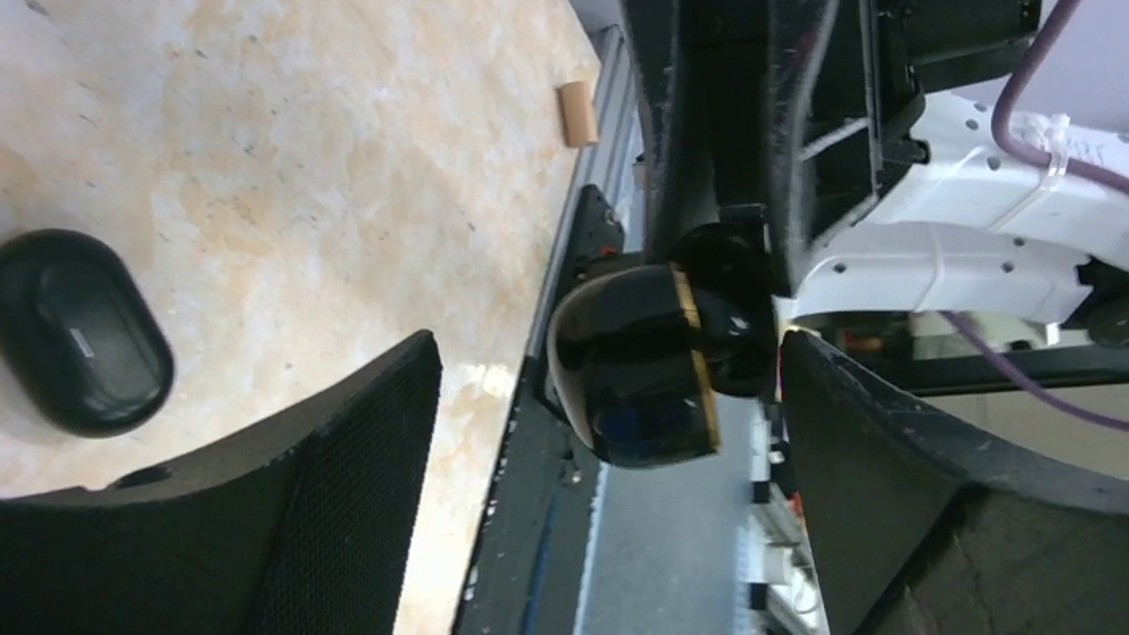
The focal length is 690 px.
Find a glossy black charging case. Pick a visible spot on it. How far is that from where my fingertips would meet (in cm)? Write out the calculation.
Where the fingertips would meet: pixel (611, 348), depth ~ 14.9 cm
Glossy black charging case: pixel (69, 323), depth ~ 19.9 cm
Forward = object depth - fingertip depth = 19.9 - 14.9 = 5.0 cm
Right of the fingertips ~ -15.9 cm
Down from the fingertips ~ 0.0 cm
Straight-line distance = sqrt(forward**2 + right**2 + down**2) = sqrt(5.0**2 + (-15.9)**2 + 0.0**2) = 16.7 cm
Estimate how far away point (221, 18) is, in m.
0.287
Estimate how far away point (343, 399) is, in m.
0.102
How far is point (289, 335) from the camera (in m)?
0.295
